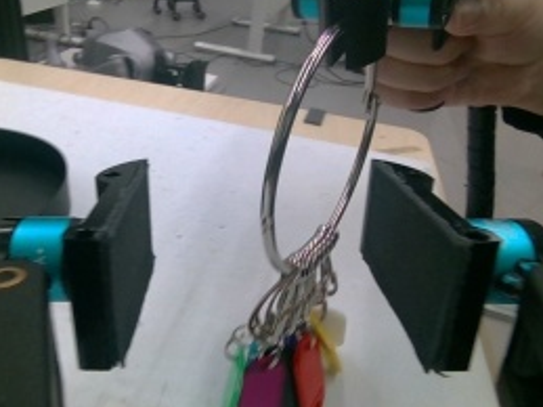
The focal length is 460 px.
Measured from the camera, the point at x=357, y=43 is 5.3in away.
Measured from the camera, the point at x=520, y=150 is 82.8in away.
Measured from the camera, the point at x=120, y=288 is 3.1in away.
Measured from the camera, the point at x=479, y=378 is 10.2in away.
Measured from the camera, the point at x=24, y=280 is 2.4in away.
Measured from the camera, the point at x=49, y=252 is 3.0in away.
